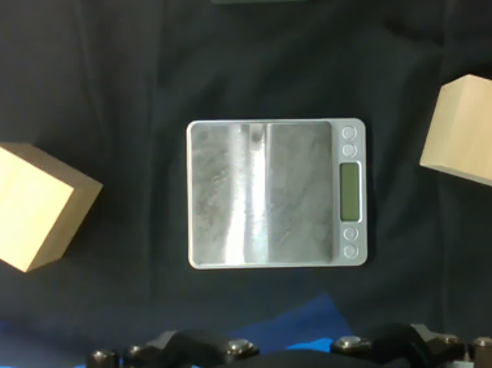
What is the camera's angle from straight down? 5°
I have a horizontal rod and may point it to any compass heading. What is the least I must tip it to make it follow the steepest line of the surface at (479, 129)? 3°
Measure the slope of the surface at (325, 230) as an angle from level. 3°
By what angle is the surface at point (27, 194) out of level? 1°
